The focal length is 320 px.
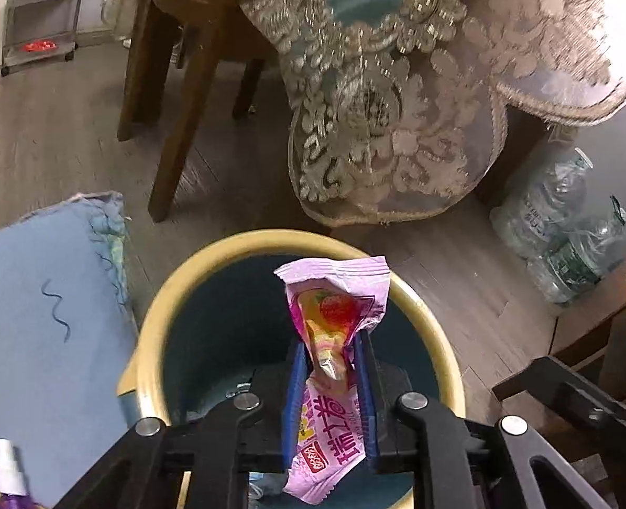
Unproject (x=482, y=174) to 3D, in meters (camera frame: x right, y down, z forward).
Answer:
(0.138, -0.067, 0.233)

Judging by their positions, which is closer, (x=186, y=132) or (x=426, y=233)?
(x=186, y=132)

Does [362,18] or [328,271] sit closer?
[328,271]

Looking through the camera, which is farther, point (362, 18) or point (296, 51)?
point (296, 51)

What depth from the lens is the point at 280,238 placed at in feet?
0.93

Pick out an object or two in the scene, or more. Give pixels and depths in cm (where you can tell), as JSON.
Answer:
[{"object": "blue cushion", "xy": [12, 309]}, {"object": "spray bottle", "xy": [12, 486]}, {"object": "wooden chair", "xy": [189, 77], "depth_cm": 39.2}, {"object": "pink snack wrapper", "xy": [336, 309], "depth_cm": 11.9}]

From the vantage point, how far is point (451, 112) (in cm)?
19.9

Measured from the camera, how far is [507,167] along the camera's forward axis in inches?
44.75

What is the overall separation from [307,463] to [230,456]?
7.9 cm

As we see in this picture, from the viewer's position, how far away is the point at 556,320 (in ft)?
3.05

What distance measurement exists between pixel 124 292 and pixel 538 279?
4.240 feet

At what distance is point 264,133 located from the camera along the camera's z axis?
91.6 cm

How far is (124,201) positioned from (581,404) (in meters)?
0.71

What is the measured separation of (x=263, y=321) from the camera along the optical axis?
0.34 m

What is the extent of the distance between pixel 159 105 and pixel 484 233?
3.800 ft

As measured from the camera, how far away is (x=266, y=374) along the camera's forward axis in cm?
9.1

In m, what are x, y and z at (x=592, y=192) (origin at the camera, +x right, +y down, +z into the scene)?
(1.017, -0.241, 0.833)

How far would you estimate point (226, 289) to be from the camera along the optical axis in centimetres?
27.0
